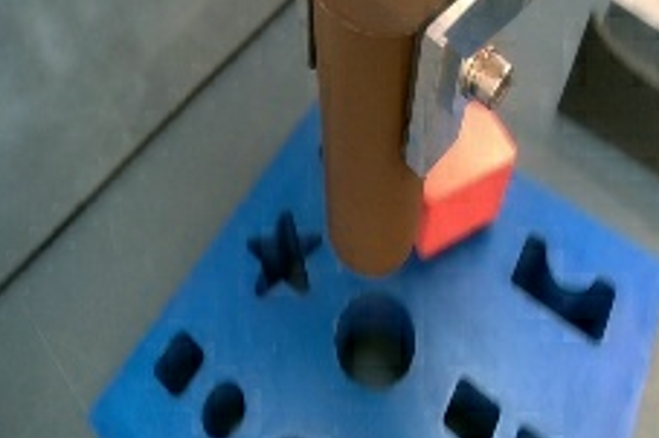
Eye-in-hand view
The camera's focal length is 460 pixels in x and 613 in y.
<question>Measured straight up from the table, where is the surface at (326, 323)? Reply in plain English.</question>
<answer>It's 1.9 in up.</answer>
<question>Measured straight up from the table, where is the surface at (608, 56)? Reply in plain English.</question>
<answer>Its height is 2.2 in.</answer>
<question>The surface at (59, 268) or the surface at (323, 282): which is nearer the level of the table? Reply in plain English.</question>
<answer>The surface at (59, 268) is lower.</answer>
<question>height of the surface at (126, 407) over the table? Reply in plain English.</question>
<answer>Its height is 2.0 in.</answer>
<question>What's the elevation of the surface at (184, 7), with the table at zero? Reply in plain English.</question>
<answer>It's 1.7 in up.</answer>
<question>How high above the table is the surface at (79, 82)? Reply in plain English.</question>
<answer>It's 1.9 in up.</answer>
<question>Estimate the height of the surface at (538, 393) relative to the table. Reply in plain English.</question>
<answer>It's 2.0 in up.</answer>
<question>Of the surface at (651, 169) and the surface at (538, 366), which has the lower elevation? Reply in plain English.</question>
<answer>It's the surface at (651, 169).</answer>
